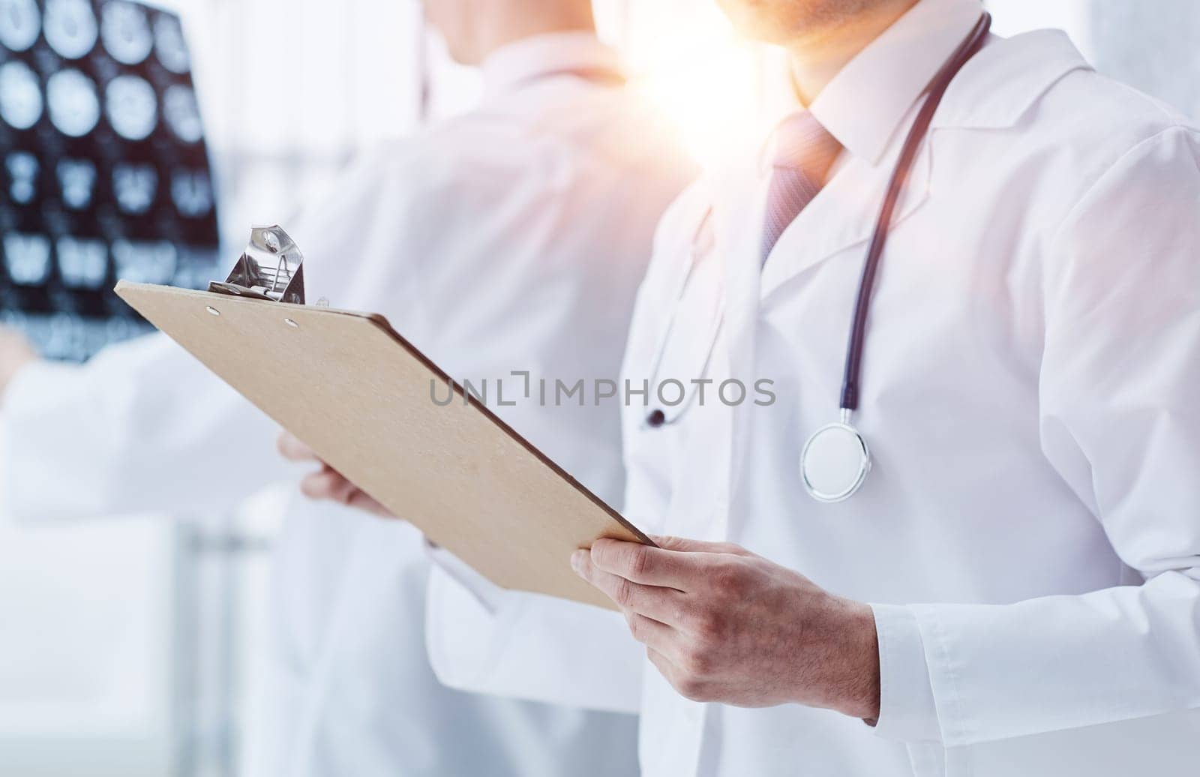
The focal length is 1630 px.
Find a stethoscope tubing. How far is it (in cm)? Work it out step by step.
Pixel: (894, 199)
Edge pixels: (844, 408), (984, 12)
Span in pixels = √((984 - 844)² + (408 - 12)²) = 420 px
True span ≈ 26.3 cm
Distance = focal length · true span / span in pixels = 1630 · 26.3 / 420 = 102.1 cm
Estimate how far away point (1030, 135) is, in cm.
97.2
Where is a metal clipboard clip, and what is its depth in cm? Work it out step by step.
Pixel: (267, 268)
Edge pixels: (216, 292), (299, 250)
Span in pixels = √((299 - 216)² + (292 - 250)²) = 93 px
True span ≈ 4.8 cm
Distance = focal length · true span / span in pixels = 1630 · 4.8 / 93 = 84.1 cm
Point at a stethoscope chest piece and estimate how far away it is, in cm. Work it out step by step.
Pixel: (834, 463)
Edge pixels: (823, 502), (846, 422)
Span in pixels = √((846 - 823)² + (502 - 422)²) = 83 px
True span ≈ 5.0 cm
Distance = focal length · true span / span in pixels = 1630 · 5.0 / 83 = 98.2 cm
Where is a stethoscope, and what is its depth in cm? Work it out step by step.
Pixel: (840, 438)
Edge pixels: (804, 488), (984, 13)
Span in pixels = √((984 - 804)² + (488 - 13)²) = 508 px
True span ≈ 31.0 cm
Distance = focal length · true span / span in pixels = 1630 · 31.0 / 508 = 99.5 cm
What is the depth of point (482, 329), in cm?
141.6
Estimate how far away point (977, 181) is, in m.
0.982
